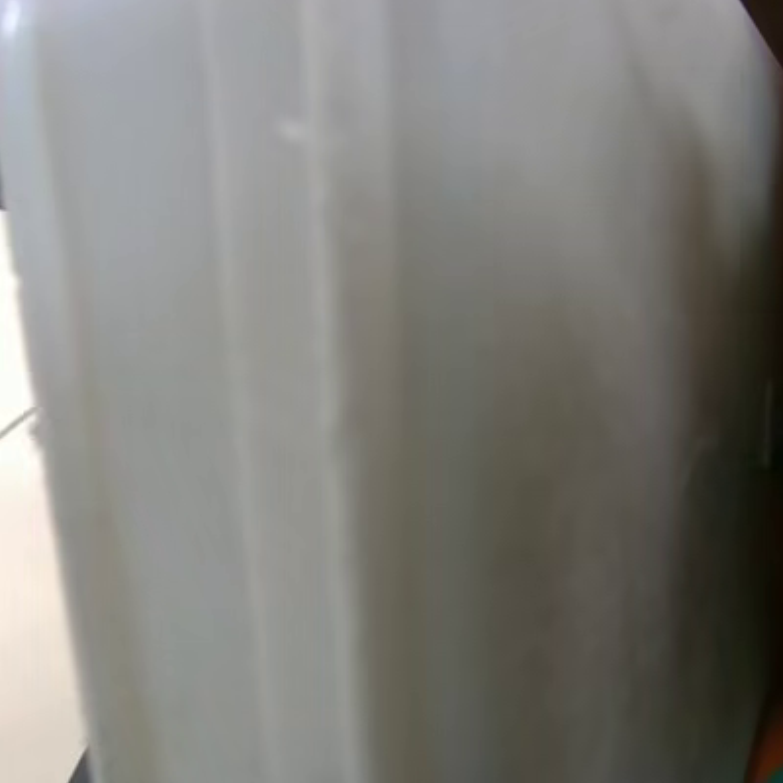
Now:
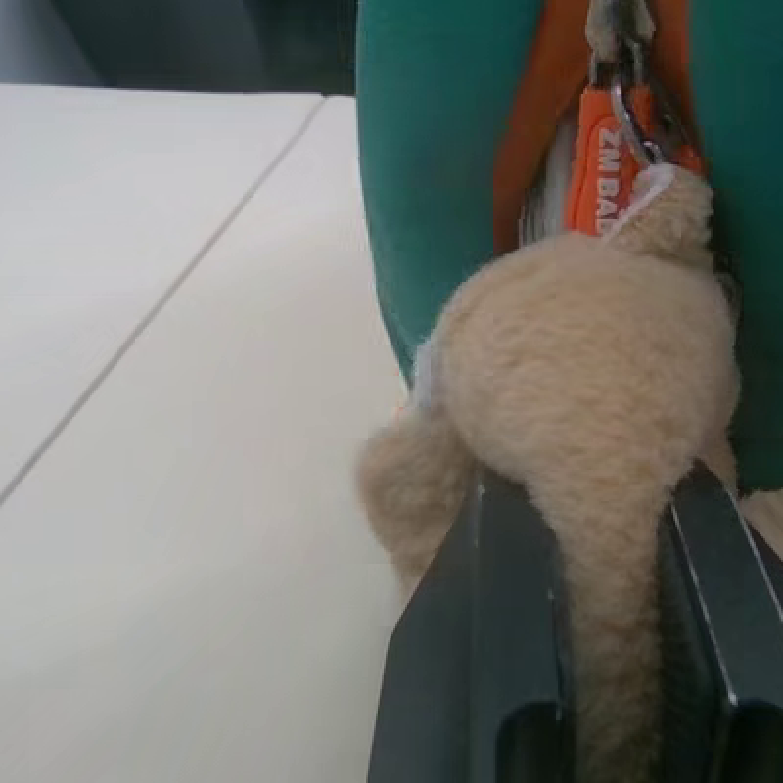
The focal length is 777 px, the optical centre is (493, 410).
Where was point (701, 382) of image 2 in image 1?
moved
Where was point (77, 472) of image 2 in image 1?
out of view
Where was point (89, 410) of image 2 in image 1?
out of view
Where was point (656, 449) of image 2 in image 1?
moved
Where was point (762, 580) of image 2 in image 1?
on the gripper
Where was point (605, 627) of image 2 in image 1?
moved
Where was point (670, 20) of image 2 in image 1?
moved
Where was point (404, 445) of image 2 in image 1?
moved
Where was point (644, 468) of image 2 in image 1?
moved
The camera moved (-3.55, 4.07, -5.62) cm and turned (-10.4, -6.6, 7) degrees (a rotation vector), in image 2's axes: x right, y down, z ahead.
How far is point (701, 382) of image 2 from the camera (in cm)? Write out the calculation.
Match in image 1: it moved, so can't triangulate
Depth: about 8.1 cm
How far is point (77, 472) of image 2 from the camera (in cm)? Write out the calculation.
Match in image 1: out of view, so can't triangulate
Depth: about 30.6 cm
